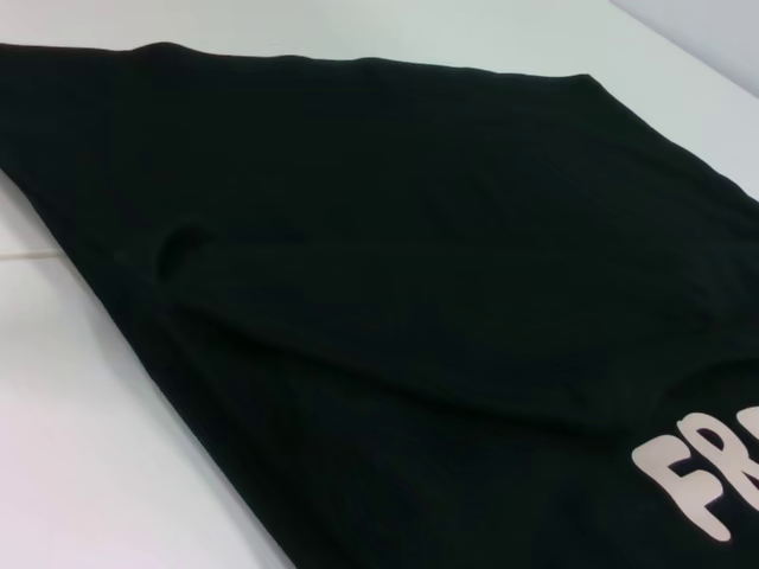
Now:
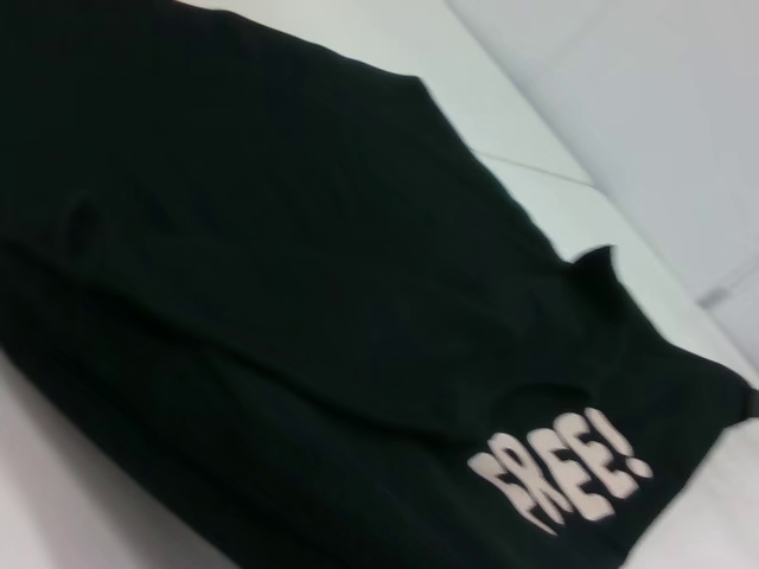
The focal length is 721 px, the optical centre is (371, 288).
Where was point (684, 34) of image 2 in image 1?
out of view
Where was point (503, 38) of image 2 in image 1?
[743, 52]
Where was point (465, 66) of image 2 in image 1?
[708, 102]
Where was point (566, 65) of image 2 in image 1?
out of view
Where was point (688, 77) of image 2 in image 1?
out of view
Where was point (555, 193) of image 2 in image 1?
out of view
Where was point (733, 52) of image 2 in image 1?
out of view
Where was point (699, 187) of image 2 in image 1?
out of view
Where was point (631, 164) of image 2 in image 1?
out of view
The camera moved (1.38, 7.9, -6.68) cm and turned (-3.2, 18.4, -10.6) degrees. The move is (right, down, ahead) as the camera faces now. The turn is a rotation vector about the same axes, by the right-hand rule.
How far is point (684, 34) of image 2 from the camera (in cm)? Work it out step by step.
Same point in image 1: out of view, so can't triangulate
Depth by eye ≈ 87.2 cm
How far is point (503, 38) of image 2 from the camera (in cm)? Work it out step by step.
Same point in image 1: (743, 52)
Lens distortion: small
Without the rotation = (743, 52) rotated by (3.2, -18.4, 10.6) degrees = (524, 81)
Parallax in y = 81 − 38 = 43 px
Pixels from centre = 81 − 288 = -207 px
Depth = (focal length × move down − pixels from centre × move ahead) / parallax = (721 × 7.9 − (-207) × (-6.68)) / 43 = (5695.9 − 1382.76) / 43 = 4313.14 / 43 = 100.3 cm
